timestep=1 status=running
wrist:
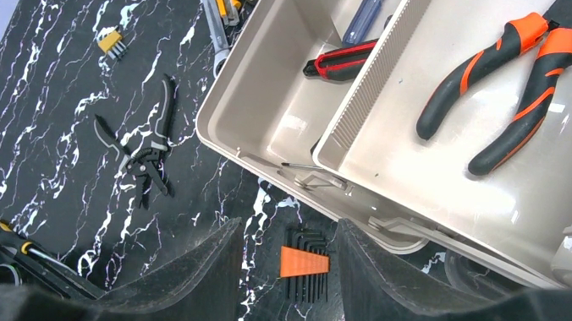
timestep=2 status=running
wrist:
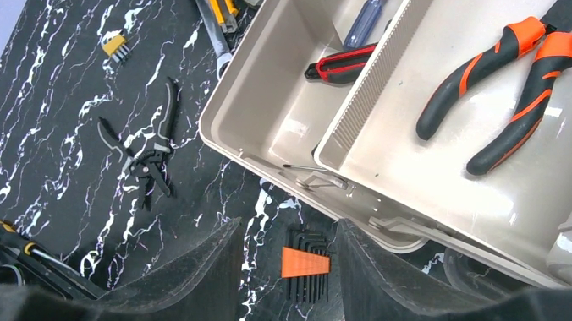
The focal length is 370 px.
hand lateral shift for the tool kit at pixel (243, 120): 3.9 cm left.
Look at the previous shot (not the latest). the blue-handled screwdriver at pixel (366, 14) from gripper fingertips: 31.5 cm.
